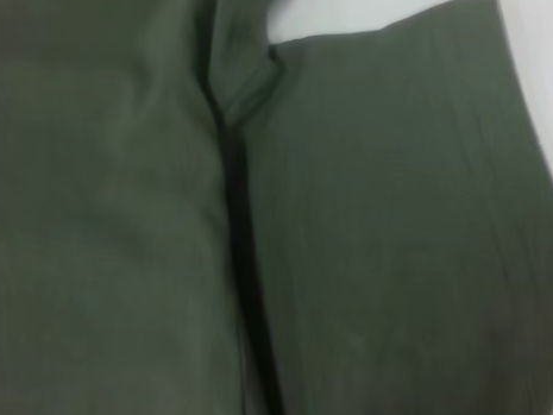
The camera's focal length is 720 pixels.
Say which is more distant from the camera: pixel (500,259) or pixel (215,68). Pixel (215,68)
How much distance separates the camera from pixel (129,57)? 10.7in
How far is pixel (272,243) from where the picture was taken? 9.2in
From pixel (437,68), how far is pixel (310,85)? 1.6in
Pixel (437,68) closer than 5in to the lens? No
